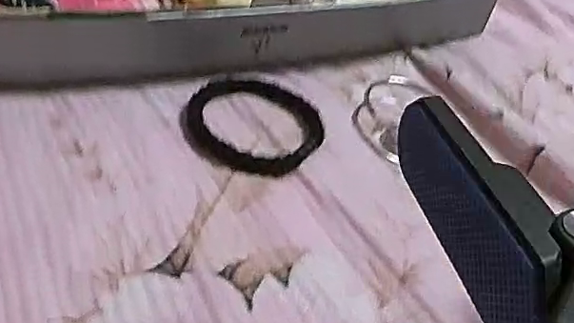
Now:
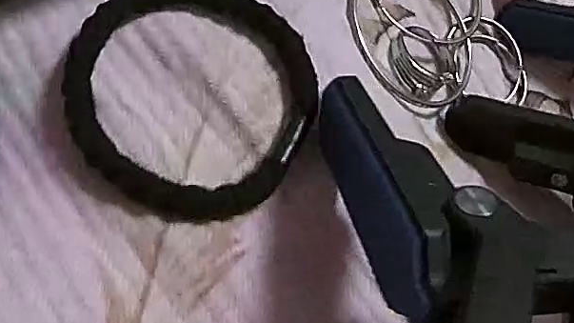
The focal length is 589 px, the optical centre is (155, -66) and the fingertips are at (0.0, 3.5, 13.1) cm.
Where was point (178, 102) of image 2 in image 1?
[245, 128]
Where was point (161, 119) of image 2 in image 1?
[236, 132]
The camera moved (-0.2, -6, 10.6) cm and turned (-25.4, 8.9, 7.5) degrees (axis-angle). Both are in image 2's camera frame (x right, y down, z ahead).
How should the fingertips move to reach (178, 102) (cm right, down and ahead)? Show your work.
Same point in image 1: (245, 128)
Lens distortion: small
Corrected for the turn = (245, 128) rotated by (25.4, -8.9, -7.5) degrees = (156, -147)
Parallax in y = -147 − 102 = -249 px
Pixels from centre = -147 − (-66) = -81 px
Depth = (focal length × move down − pixels from centre × move ahead) ÷ parallax = (589 × (-6) − (-81) × 10.6) ÷ (-249) = (-3534 − (-858.6)) ÷ (-249) = -2675.4 ÷ (-249) = 10.7 cm
Right of the camera = (x − centre x) × depth ÷ focal length = (178 − 155) × 10.7 ÷ 589 = 0.4 cm
Down from the camera = (y − centre y) × depth ÷ focal length = (102 − (-66)) × 10.7 ÷ 589 = 3.1 cm
Offset = (right, down, depth) − fingertips = (0.4, 3.1, 10.7) − (0.0, 3.5, 13.1) = (0.4, -0.4, -2.4) cm
Would the fingertips close on that exact spot? yes
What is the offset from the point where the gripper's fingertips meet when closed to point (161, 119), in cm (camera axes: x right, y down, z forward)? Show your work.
Same point in image 1: (236, 132)
Lens distortion: small
Corrected for the turn = (236, 132) rotated by (25.4, -8.9, -7.5) degrees = (148, -142)
Parallax in y = -142 − 119 = -261 px
Pixels from centre = -142 − (-66) = -76 px
Depth = (focal length × move down − pixels from centre × move ahead) ÷ parallax = (589 × (-6) − (-76) × 10.6) ÷ (-261) = (-3534 − (-805.6)) ÷ (-261) = -2728.4 ÷ (-261) = 10.5 cm
Right of the camera = (x − centre x) × depth ÷ focal length = (161 − 155) × 10.5 ÷ 589 = 0.1 cm
Down from the camera = (y − centre y) × depth ÷ focal length = (119 − (-66)) × 10.5 ÷ 589 = 3.3 cm
Offset = (right, down, depth) − fingertips = (0.1, 3.3, 10.5) − (0.0, 3.5, 13.1) = (0.1, -0.2, -2.6) cm
Would the fingertips close on that exact spot? maybe
